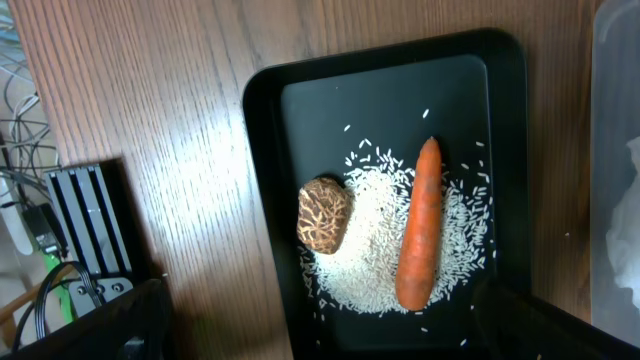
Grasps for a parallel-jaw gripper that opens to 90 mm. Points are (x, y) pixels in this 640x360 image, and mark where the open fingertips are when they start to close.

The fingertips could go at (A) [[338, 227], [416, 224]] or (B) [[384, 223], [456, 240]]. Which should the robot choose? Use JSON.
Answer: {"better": "B", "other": "finger_hits_object"}

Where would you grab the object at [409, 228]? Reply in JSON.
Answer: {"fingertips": [[390, 219], [452, 224]]}

